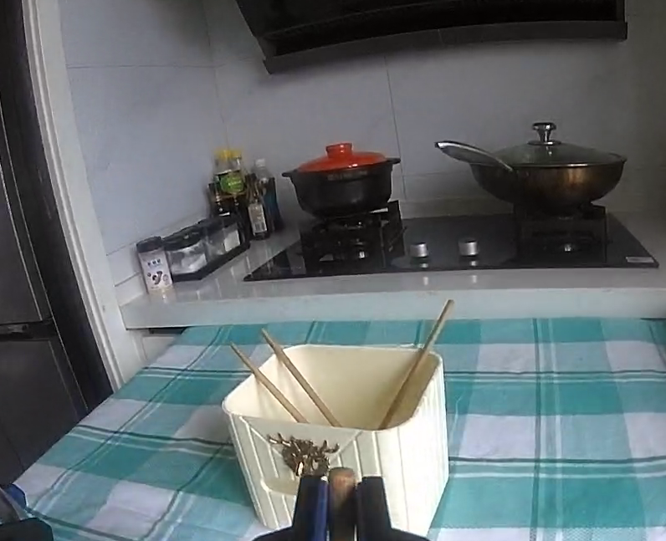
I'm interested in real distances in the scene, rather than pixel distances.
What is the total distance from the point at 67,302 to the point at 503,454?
86.5 centimetres

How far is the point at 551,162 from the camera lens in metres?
0.837

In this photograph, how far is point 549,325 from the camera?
70.0 cm

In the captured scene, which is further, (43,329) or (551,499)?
(43,329)

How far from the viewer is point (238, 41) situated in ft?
4.385

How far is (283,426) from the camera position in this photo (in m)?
0.363

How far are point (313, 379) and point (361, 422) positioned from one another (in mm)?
62

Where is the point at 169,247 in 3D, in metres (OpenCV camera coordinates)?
(-0.340, -0.055, 1.039)

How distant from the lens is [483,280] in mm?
785

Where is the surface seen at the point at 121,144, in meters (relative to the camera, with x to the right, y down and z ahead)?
(-0.446, -0.283, 1.015)

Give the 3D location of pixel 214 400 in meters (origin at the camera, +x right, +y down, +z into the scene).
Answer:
(-0.160, 0.172, 0.663)

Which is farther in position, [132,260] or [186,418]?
[132,260]

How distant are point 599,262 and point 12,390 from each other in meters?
1.371

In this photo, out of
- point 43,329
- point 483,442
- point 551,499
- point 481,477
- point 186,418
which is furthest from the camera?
point 43,329

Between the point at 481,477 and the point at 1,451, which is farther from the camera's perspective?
the point at 1,451

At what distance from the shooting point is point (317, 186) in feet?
3.413

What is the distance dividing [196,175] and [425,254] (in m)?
0.672

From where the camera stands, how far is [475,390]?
0.584m

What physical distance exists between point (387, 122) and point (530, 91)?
1.215 ft

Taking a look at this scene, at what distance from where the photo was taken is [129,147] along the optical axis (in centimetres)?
104.0

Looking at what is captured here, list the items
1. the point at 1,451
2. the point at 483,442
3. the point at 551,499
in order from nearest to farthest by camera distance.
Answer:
the point at 551,499, the point at 483,442, the point at 1,451

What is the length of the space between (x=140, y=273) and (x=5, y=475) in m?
0.960

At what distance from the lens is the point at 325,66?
129.2 centimetres
